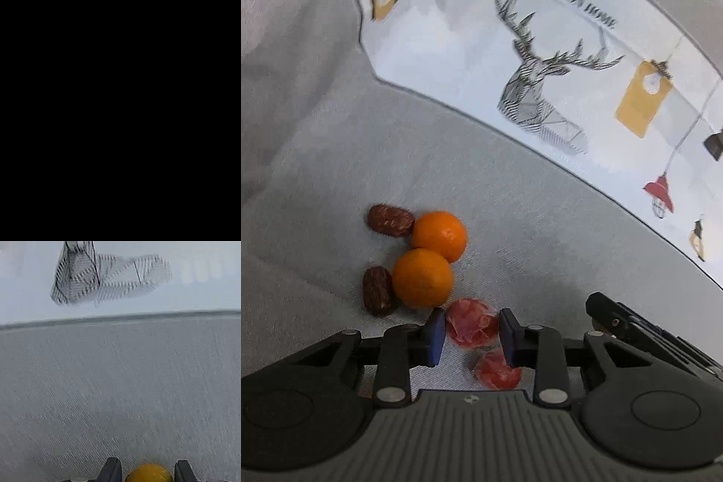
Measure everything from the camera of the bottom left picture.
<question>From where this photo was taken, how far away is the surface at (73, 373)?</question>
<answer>Roughly 26.7cm from the viewpoint.</answer>
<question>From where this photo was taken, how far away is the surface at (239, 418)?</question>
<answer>Roughly 20.4cm from the viewpoint.</answer>
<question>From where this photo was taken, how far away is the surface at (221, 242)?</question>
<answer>Roughly 30.4cm from the viewpoint.</answer>
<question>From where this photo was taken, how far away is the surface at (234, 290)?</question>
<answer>Roughly 28.2cm from the viewpoint.</answer>
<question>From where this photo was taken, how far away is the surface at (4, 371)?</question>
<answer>Roughly 29.0cm from the viewpoint.</answer>
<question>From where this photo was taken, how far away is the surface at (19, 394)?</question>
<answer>Roughly 26.7cm from the viewpoint.</answer>
